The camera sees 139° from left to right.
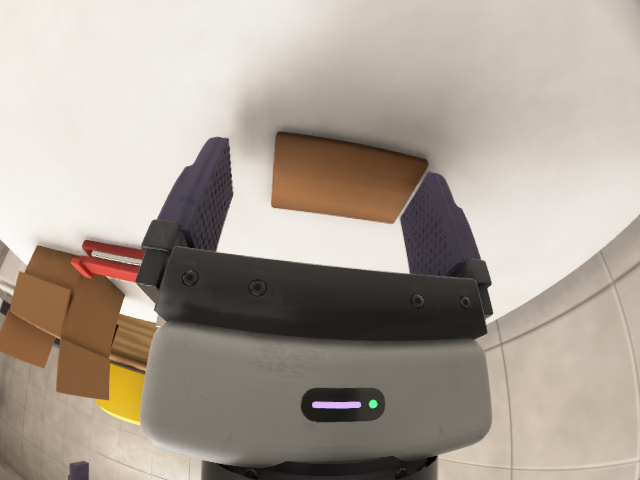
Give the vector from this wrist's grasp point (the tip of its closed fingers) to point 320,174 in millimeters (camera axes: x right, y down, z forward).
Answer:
(-3, -9, 24)

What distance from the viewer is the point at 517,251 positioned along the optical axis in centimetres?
22.6

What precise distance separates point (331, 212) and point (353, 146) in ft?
0.182

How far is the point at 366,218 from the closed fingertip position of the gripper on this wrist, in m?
0.065

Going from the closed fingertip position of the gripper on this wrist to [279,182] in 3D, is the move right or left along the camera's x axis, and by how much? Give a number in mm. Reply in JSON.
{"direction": "left", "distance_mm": 28}

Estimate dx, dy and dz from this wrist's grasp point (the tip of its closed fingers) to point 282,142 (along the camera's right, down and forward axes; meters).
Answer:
(-0.023, -0.023, 0.006)

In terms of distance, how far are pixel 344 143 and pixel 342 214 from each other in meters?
0.057

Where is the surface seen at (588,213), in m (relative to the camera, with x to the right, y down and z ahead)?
(0.275, -0.027, 0.167)

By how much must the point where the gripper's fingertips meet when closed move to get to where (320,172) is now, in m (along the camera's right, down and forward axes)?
(-0.003, -0.010, 0.023)

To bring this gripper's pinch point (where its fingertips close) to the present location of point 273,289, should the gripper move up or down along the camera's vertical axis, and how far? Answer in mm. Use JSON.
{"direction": "down", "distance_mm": 42}

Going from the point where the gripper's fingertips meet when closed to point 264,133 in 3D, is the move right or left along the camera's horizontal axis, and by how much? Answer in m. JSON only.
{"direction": "left", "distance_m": 0.034}

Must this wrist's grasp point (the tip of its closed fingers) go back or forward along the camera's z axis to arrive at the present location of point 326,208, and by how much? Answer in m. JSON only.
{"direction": "forward", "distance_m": 0.049}

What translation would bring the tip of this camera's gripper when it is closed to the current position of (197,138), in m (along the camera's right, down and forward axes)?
(-0.075, -0.030, 0.008)

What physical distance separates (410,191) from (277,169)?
0.084 m

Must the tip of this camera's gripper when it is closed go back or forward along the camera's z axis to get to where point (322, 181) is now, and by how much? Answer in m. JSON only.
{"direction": "forward", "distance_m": 0.029}

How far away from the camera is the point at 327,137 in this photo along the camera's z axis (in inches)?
5.40

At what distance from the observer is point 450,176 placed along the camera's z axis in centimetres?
15.5

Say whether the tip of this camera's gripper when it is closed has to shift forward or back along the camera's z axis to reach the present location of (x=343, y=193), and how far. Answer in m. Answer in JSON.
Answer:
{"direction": "forward", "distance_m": 0.037}

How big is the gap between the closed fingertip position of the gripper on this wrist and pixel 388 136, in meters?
0.045

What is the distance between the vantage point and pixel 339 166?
0.481 feet
